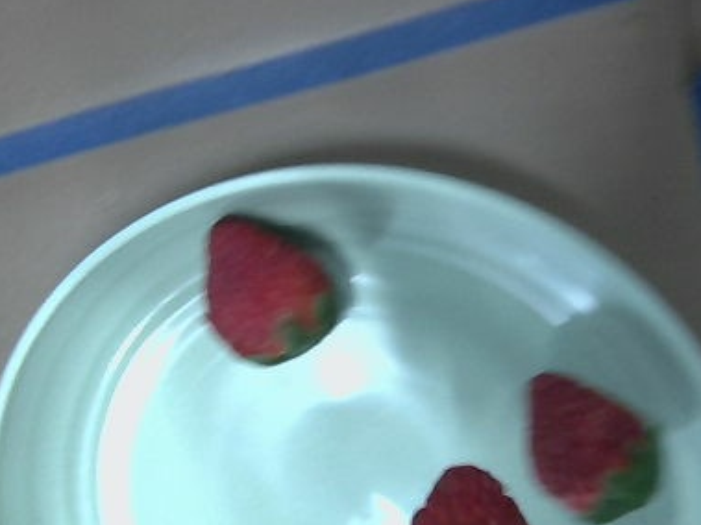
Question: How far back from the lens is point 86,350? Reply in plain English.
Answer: That's 22.8 centimetres.

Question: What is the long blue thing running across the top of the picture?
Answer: A strip of blue tape

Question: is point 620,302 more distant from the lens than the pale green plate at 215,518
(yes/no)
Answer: No

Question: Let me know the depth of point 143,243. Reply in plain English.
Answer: Around 21.6 centimetres.

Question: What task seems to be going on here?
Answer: Picking or placing fruit

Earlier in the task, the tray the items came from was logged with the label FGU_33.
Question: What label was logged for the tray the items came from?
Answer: The tray was logged with the label FGU_33.

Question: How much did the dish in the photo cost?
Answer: The photo doesn't show the dish's price, so I can't tell.

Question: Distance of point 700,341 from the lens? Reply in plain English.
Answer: It's roughly 22.1 centimetres from the lens.

